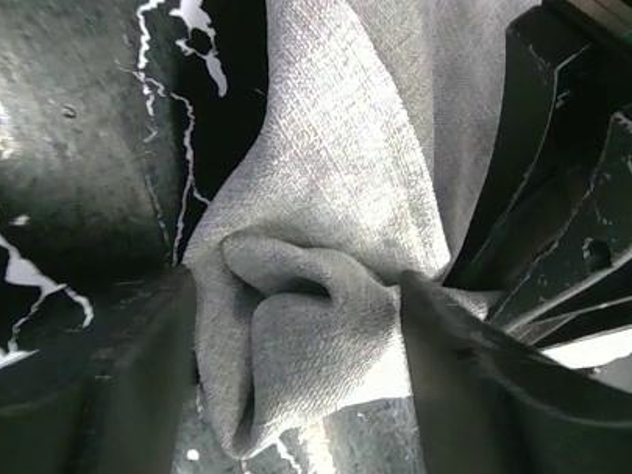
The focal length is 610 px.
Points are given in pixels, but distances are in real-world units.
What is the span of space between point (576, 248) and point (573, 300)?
0.024 m

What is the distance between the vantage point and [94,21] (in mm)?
132

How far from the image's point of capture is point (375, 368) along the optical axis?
159mm

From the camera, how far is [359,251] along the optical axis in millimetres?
169

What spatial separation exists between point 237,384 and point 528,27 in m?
0.118

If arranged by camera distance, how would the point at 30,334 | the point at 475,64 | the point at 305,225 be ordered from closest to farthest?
the point at 30,334 → the point at 305,225 → the point at 475,64

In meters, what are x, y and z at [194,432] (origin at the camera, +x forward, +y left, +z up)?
(0.173, 0.034, -0.055)

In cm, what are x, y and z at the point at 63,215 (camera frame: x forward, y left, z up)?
(13.6, 5.7, 0.5)

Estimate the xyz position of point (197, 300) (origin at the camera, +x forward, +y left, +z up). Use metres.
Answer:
(0.158, 0.031, -0.016)

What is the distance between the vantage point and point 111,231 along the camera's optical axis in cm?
14.5

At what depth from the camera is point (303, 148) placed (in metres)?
0.148

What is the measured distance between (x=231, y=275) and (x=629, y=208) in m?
0.098

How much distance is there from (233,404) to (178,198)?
56mm

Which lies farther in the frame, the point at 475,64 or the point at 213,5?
the point at 475,64

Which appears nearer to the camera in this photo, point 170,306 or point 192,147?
point 170,306

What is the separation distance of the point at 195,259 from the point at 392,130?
2.38 inches

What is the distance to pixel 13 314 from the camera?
0.438ft

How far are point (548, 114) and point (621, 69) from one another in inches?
0.80

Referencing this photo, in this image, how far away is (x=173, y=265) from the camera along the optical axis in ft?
0.518

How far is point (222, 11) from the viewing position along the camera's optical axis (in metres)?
0.152

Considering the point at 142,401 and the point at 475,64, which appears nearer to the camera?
the point at 142,401

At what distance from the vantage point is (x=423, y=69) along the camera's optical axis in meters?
0.195

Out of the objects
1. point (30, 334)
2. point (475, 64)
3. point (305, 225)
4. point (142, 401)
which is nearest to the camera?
point (142, 401)
